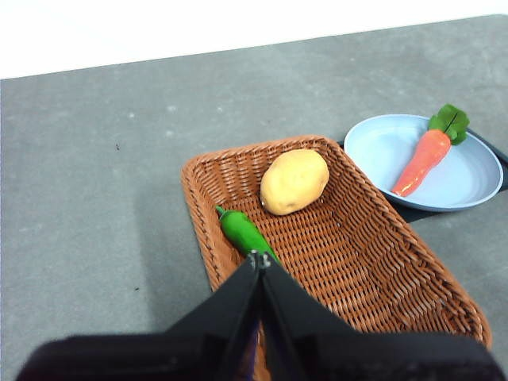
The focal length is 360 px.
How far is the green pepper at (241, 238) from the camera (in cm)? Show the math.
Physical size ≈ 2.9 cm
Opposite edges: (234, 245), (256, 226)
Size in pixels = √((256 - 234)² + (245 - 226)²) = 29 px
Distance = focal length × physical size / size in pixels = 360 × 2.9 / 29 = 36.0 cm
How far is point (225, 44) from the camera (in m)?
0.772
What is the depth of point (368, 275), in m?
0.367
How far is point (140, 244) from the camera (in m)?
0.403
